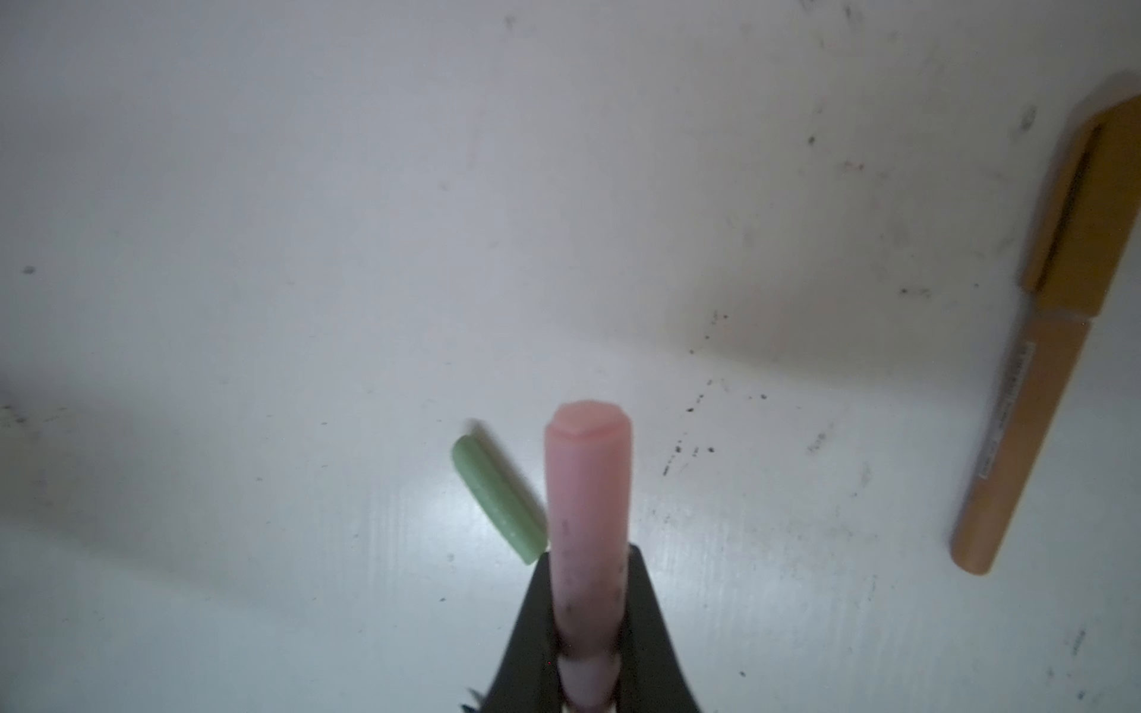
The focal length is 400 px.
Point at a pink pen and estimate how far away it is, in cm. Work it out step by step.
Pixel: (599, 528)
Edges: (549, 557), (627, 557)
Span in pixels = 627 - 549 = 78 px
Actual span ≈ 1.3 cm
Depth = focal length · actual span / span in pixels = 400 · 1.3 / 78 = 6.7 cm
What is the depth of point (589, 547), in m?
0.062
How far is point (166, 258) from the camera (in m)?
0.222
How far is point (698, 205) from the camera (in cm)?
15.0
